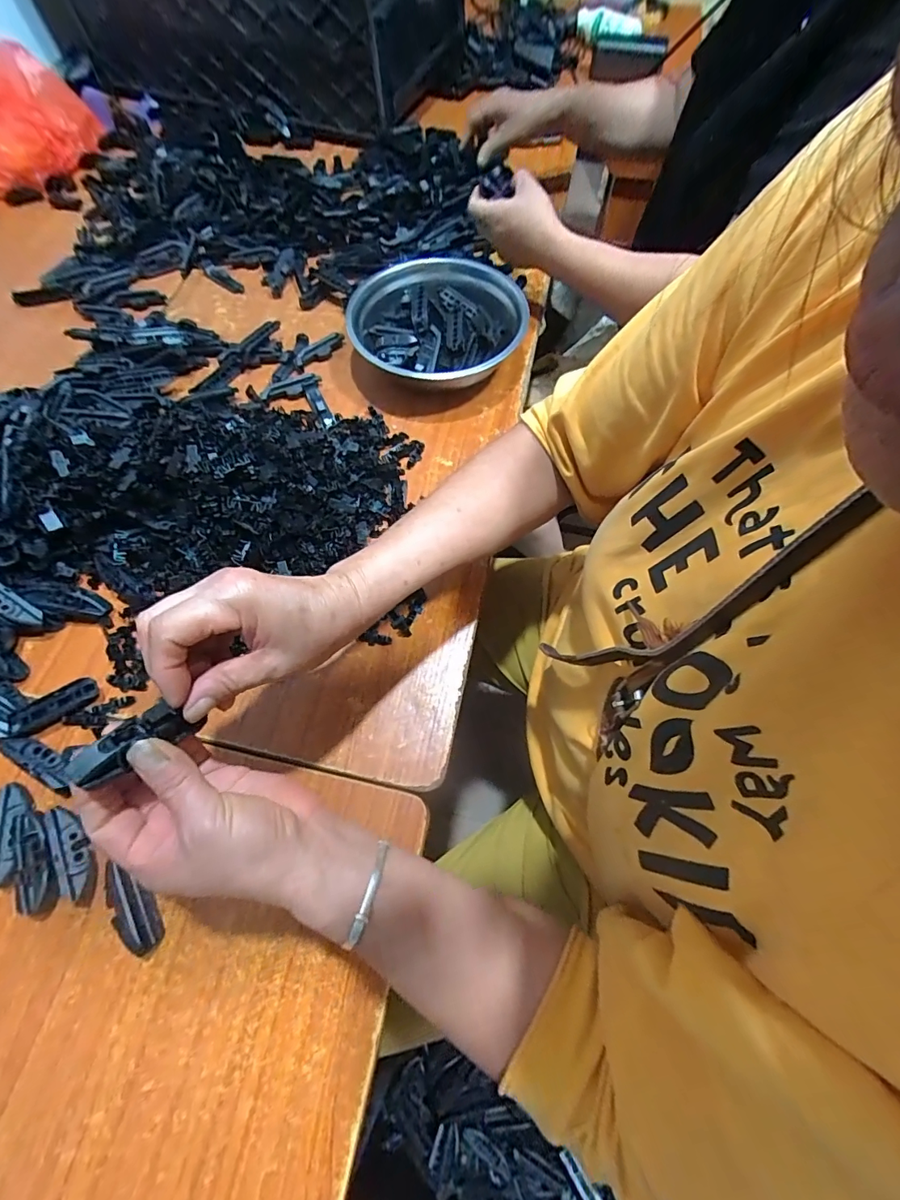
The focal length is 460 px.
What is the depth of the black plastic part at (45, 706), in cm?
38.8
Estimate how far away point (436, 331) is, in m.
0.515
